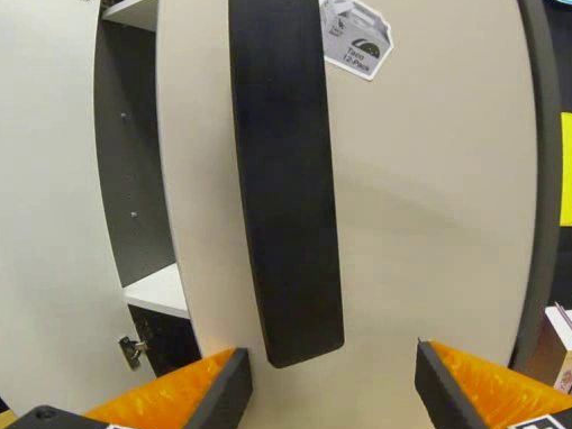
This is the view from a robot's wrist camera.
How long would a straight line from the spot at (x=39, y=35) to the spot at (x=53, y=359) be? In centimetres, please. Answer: 42.1
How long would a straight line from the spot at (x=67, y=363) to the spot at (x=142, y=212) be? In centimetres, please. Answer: 27.2
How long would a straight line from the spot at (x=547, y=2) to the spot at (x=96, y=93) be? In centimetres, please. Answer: 99.6
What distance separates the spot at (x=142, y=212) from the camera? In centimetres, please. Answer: 51.4
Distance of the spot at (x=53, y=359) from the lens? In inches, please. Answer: 12.9
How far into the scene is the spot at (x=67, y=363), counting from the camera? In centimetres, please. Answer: 34.6
